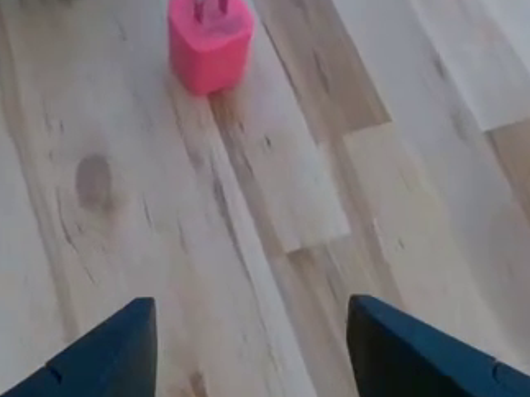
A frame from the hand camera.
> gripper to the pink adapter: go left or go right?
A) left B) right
A
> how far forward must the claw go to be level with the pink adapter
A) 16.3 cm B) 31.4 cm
A
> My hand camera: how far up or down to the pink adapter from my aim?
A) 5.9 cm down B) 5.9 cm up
B
